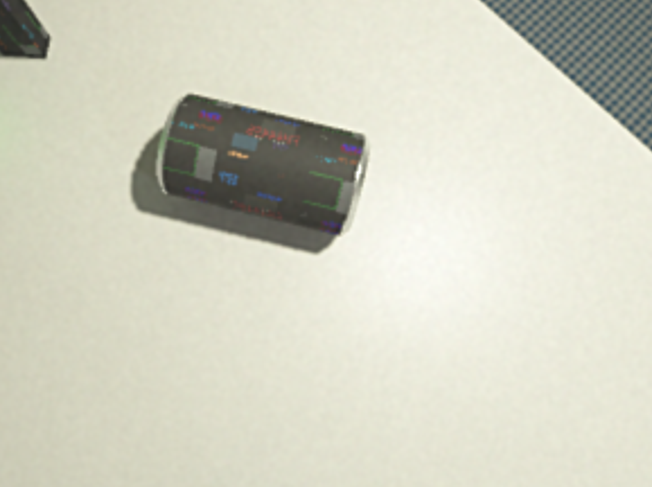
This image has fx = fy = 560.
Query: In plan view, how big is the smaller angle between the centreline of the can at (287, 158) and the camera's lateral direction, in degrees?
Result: 13
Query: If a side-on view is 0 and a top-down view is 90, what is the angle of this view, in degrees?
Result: 77
